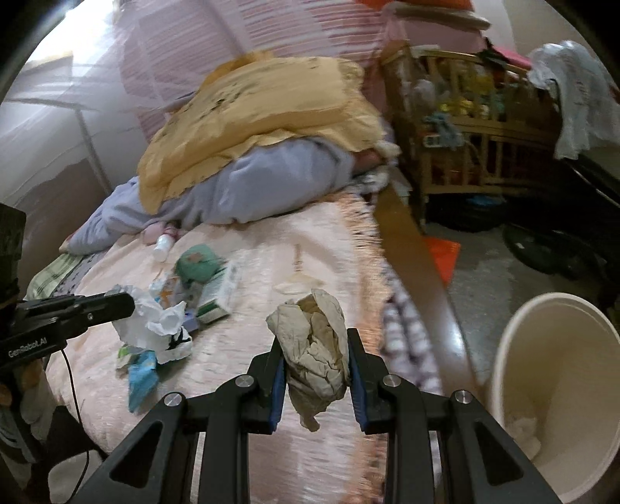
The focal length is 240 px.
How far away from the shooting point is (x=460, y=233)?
0.963m

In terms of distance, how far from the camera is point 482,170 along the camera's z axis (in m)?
0.757

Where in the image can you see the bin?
(550, 372)

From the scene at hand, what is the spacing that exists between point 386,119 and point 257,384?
1.485 meters

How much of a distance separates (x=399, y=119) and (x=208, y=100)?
3.086ft

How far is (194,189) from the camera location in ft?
1.575

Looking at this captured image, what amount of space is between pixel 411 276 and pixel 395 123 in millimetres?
1243

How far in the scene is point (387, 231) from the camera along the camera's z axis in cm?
36.0

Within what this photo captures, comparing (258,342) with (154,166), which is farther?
(154,166)

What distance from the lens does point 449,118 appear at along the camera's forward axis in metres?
0.646

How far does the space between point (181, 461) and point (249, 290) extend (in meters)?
0.307

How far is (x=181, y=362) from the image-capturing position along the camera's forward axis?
0.267m

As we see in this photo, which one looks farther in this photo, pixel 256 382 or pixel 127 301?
pixel 127 301

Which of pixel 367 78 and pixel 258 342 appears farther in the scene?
pixel 367 78

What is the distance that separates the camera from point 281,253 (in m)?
0.383

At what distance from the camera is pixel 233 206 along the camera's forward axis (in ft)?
1.344

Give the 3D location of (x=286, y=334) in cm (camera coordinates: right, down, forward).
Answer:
(-1.1, 2.6, 10.1)

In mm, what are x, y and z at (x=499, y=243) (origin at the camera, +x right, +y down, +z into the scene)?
(872, -148, 856)
